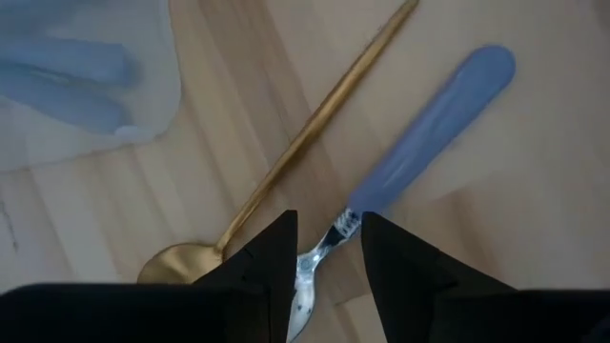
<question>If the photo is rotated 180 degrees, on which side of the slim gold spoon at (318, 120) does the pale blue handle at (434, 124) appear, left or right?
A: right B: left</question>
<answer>B: left</answer>
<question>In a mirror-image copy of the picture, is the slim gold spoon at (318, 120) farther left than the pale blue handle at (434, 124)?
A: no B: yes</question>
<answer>A: no</answer>
